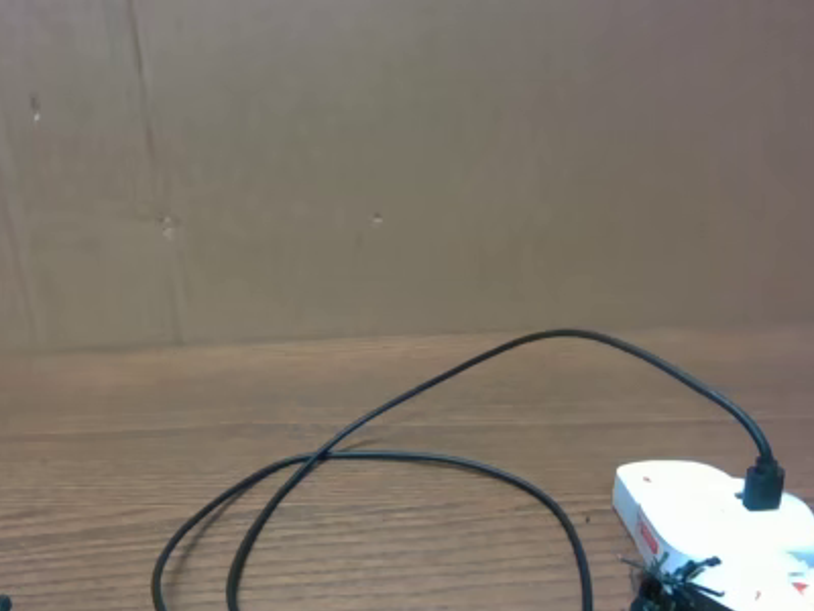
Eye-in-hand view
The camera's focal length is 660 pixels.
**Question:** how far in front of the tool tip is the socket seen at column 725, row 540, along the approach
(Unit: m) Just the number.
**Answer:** 0.155

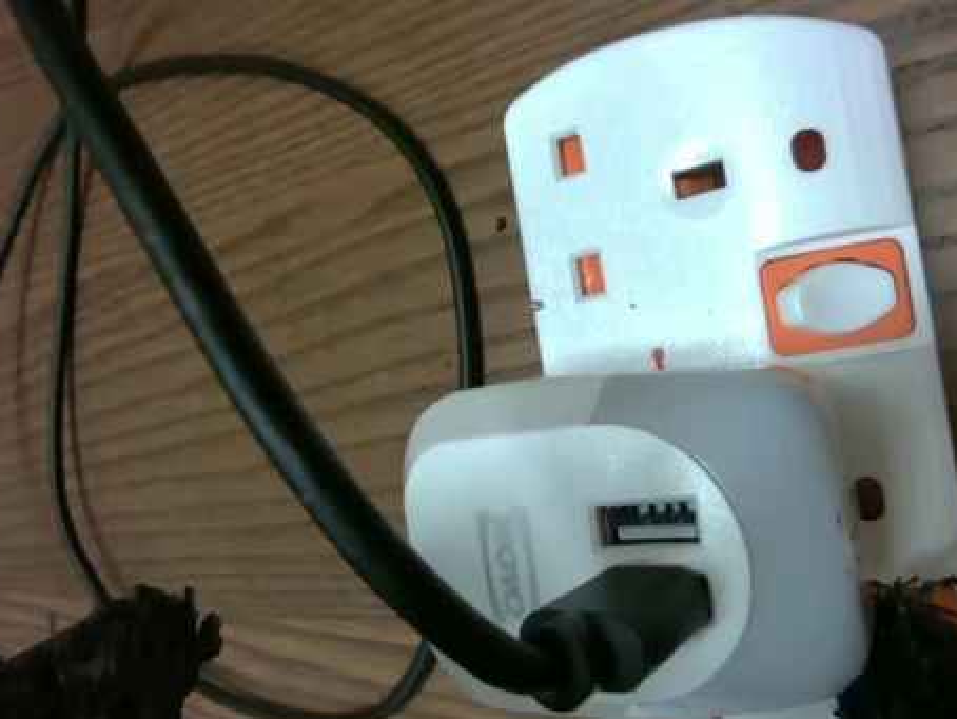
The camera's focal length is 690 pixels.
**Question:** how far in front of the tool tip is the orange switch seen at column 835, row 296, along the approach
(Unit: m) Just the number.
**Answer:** 0.029

